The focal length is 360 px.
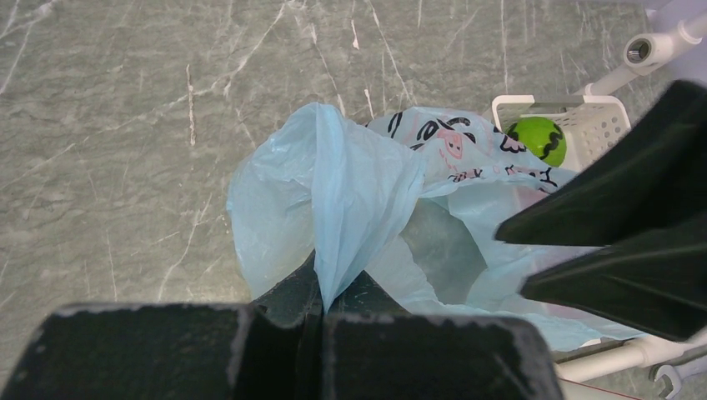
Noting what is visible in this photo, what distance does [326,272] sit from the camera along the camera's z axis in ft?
0.330

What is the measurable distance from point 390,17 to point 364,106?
0.157 m

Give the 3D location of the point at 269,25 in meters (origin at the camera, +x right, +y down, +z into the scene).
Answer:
(-0.110, -0.235, 0.475)

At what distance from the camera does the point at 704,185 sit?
0.582 feet

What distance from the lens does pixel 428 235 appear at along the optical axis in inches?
17.61

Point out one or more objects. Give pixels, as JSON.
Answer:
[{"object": "film", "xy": [349, 191]}]

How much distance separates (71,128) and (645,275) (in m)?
0.503

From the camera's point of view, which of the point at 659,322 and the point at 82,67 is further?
the point at 82,67

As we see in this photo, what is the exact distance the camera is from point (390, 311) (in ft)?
0.244

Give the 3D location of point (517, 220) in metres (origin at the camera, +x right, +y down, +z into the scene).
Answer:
(0.093, 0.010, 0.202)

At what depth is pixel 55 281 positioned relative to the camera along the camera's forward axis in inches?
13.70

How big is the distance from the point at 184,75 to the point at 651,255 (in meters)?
0.465

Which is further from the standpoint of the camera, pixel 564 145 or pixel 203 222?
pixel 564 145

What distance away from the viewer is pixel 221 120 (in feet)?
1.404

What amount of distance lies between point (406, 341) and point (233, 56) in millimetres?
488

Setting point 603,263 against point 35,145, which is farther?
point 35,145

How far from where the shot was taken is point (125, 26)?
16.78 inches

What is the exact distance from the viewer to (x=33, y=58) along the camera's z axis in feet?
1.287
